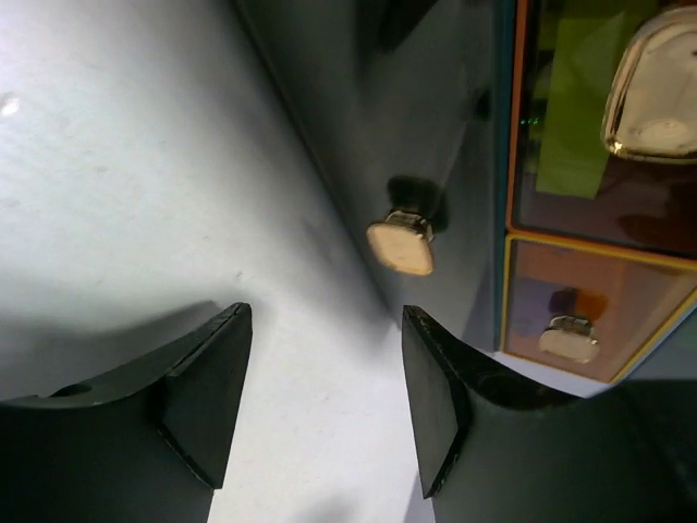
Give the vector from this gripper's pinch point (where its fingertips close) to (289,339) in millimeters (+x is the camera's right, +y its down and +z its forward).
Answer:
(-19, 19, 56)

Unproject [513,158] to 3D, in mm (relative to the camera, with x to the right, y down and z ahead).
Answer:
(57, -35, 139)

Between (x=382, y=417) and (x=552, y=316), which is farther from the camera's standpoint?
(x=382, y=417)

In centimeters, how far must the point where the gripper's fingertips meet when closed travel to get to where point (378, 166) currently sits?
6.3

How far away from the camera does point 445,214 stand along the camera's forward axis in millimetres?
181

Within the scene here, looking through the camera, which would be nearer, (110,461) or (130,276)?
(110,461)

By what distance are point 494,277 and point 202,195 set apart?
146 mm

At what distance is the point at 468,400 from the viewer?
0.071 m

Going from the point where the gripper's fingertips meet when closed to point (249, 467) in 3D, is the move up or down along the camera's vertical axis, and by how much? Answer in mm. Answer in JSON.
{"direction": "down", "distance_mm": 77}

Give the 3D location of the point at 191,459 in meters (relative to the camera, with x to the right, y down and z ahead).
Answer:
(-0.032, 0.041, 0.091)

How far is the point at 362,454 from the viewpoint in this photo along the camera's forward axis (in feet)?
1.143

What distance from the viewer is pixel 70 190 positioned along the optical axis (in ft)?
0.329

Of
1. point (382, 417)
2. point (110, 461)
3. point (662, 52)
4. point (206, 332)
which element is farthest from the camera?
point (382, 417)

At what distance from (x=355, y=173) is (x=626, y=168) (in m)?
0.097

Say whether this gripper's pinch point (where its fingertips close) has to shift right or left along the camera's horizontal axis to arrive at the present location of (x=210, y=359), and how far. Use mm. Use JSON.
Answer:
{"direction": "left", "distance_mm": 26}

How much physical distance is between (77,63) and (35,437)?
3.33 inches

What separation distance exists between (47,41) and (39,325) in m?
0.063

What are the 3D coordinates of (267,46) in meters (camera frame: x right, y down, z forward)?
(-0.024, -0.072, 0.139)

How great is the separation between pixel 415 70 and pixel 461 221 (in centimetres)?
7.5

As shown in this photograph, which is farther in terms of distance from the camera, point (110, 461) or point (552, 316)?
point (552, 316)

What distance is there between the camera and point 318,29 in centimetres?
12.5

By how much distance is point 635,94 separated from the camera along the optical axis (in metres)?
0.094

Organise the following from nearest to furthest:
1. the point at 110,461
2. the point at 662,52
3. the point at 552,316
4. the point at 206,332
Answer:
the point at 110,461
the point at 662,52
the point at 206,332
the point at 552,316

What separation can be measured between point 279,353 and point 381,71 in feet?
0.424

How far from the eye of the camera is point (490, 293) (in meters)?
0.229

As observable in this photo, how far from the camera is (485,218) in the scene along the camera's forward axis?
174 mm

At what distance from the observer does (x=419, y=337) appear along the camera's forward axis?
0.112m
